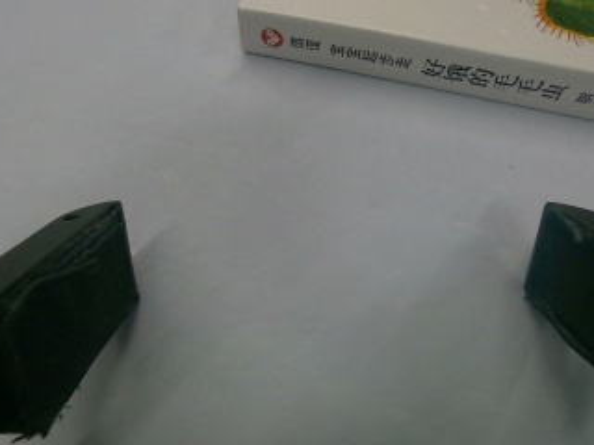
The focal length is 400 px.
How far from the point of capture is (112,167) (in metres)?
0.110

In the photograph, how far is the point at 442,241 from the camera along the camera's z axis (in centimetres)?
10.2

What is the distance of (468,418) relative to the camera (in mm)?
86

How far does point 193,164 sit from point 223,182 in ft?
0.034

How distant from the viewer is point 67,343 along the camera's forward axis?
66 millimetres

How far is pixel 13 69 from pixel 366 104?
0.107 m

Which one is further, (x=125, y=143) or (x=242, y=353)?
(x=125, y=143)

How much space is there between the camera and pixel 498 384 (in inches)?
3.49

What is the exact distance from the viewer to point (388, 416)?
0.086 meters

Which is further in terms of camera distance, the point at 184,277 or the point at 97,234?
the point at 184,277

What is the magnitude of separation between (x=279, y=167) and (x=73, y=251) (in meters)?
0.057

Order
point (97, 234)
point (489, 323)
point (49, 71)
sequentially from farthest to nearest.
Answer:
1. point (49, 71)
2. point (489, 323)
3. point (97, 234)

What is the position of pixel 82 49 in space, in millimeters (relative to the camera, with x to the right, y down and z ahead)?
(-67, -54, 126)

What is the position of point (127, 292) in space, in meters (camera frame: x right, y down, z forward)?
(-0.036, 0.015, 0.086)

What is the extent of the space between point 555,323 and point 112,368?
0.094m

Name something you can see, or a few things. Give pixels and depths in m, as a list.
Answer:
- table (299, 230): 0.103 m

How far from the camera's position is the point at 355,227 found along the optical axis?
0.103 meters

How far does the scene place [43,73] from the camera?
123 millimetres
